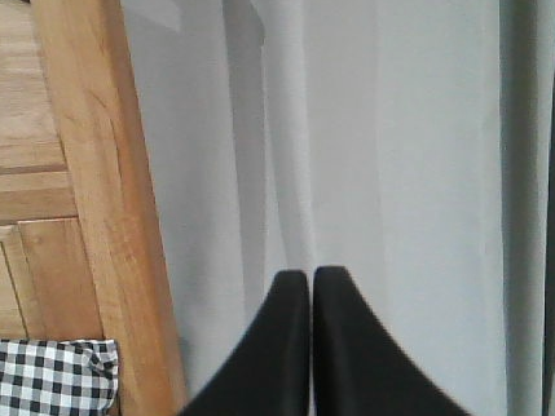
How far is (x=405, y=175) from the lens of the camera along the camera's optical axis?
0.752m

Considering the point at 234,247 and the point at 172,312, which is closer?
the point at 172,312

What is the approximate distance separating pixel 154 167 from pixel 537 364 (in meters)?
0.582

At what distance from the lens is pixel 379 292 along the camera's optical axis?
83.2 cm

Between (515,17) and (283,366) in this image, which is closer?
(283,366)

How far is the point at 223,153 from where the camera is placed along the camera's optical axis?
0.764 m

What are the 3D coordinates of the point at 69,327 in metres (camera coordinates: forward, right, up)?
(0.733, -0.226, -0.129)

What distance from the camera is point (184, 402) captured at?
2.651 ft

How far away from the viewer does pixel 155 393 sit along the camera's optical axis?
0.749 metres

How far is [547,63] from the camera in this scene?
700 mm

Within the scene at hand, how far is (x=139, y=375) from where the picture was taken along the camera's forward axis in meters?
0.738

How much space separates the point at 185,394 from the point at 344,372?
2.532ft

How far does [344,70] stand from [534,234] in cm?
33.0

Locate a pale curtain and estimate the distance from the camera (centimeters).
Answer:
(424, 129), 72.1 centimeters

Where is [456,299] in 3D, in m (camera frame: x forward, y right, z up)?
(0.823, 0.227, -0.115)

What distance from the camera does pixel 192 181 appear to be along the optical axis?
77.7 cm

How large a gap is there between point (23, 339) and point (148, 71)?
32.4cm
